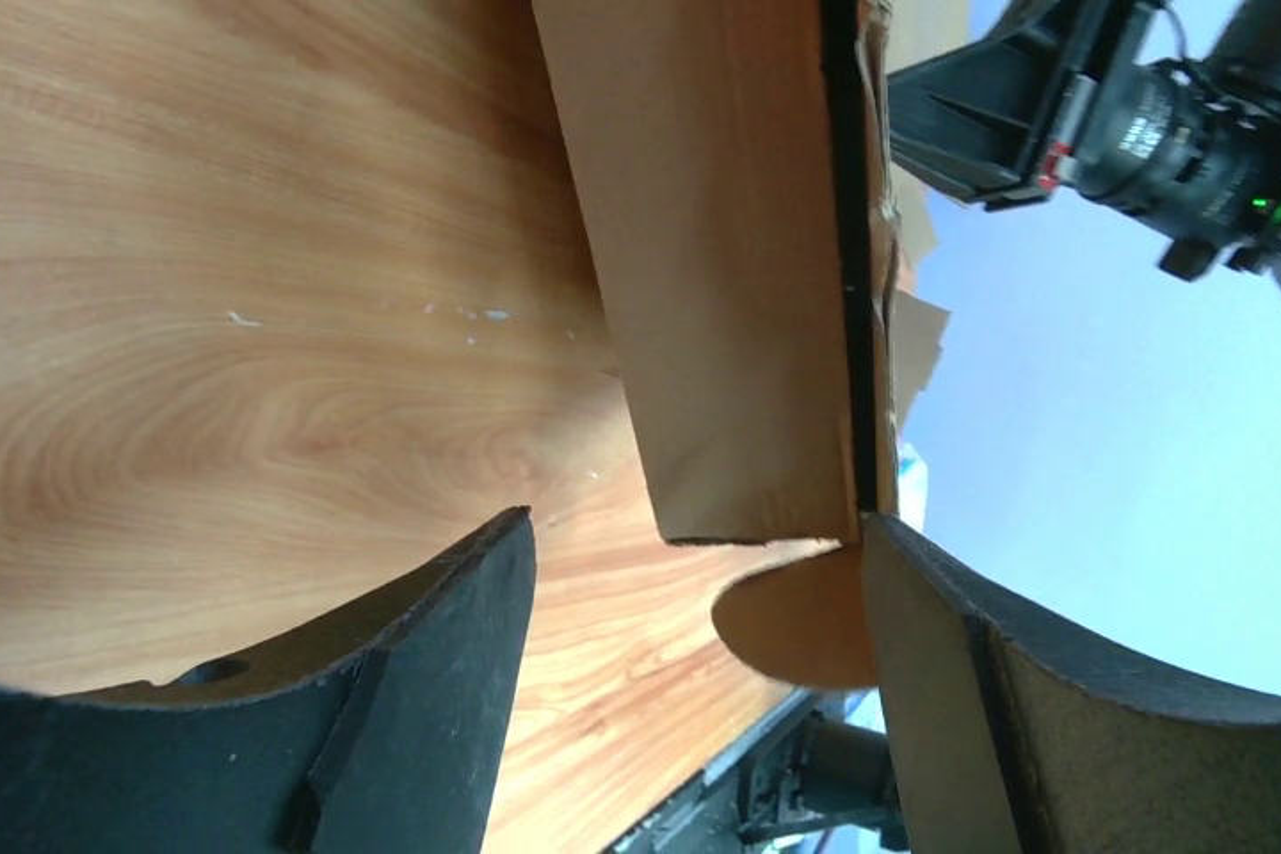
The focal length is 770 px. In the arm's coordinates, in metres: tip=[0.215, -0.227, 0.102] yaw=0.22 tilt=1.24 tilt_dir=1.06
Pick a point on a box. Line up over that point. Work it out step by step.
Box: pixel (719, 93)
Spot straight below the gripper: (354, 480)
Offset right in the image: about 0.026 m
Offset up in the image: about 0.088 m
Image right, in the arm's axes = (cos(yaw), sin(yaw)) = (cos(0.22), sin(0.22)) = (0.976, 0.218)
Image up, in the arm's axes = (-sin(yaw), cos(yaw)) = (-0.218, 0.976)
Move = offset right * image right + offset up * image up = 0.026 * (0.976, 0.218) + 0.088 * (-0.218, 0.976) = (0.006, 0.092) m
Goal = tip + move = (0.215, -0.227) + (0.006, 0.092) = (0.221, -0.135) m
Length of the move = sqrt(0.006^2 + 0.092^2) = 0.092 m
Lined up already (within 0.02 m)? 0.092 >= 0.02, so no
